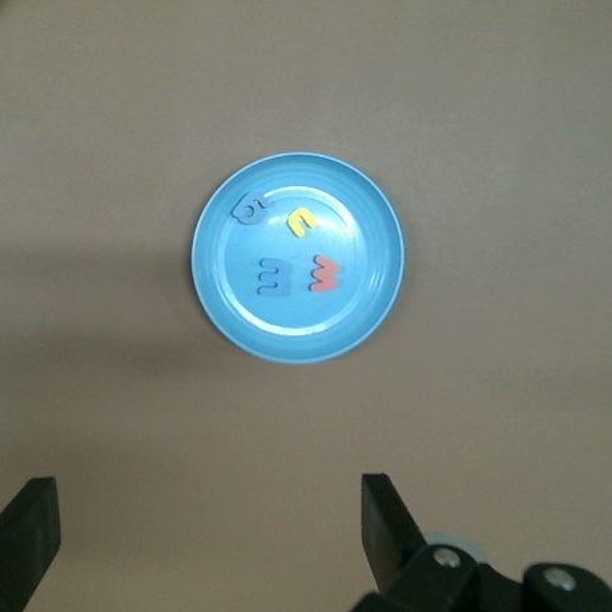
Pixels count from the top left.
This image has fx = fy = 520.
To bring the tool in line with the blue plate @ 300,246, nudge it right.
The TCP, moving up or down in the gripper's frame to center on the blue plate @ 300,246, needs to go 2.6 inches up.
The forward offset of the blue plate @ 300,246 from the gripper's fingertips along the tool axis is 13.5 inches.
